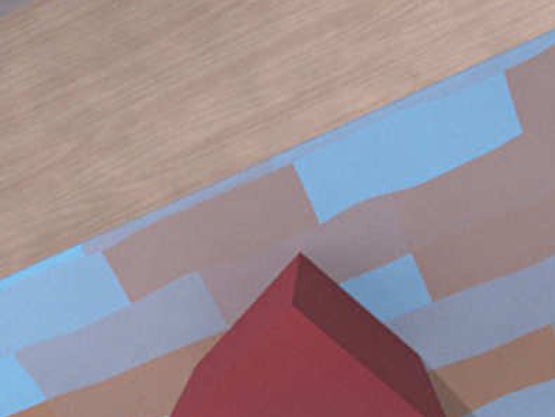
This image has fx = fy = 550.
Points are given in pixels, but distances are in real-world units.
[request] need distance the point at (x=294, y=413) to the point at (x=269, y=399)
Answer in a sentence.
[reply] The point at (x=269, y=399) lies at a distance from the point at (x=294, y=413) of about 0.7 centimetres.
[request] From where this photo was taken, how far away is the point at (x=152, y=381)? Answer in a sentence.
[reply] The estimated depth of the point at (x=152, y=381) from the camera is 19.1 centimetres.
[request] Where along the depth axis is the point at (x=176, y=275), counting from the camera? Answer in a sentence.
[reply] In this image, the depth of the point at (x=176, y=275) is roughly 18.5 centimetres.
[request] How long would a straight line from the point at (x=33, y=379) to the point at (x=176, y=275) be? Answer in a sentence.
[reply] The distance from the point at (x=33, y=379) to the point at (x=176, y=275) is 6.4 centimetres.
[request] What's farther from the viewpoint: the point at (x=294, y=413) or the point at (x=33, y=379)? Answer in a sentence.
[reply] When the point at (x=294, y=413) and the point at (x=33, y=379) are compared by camera distance, the farther is the point at (x=33, y=379).
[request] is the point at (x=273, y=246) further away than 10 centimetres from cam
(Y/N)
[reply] Y
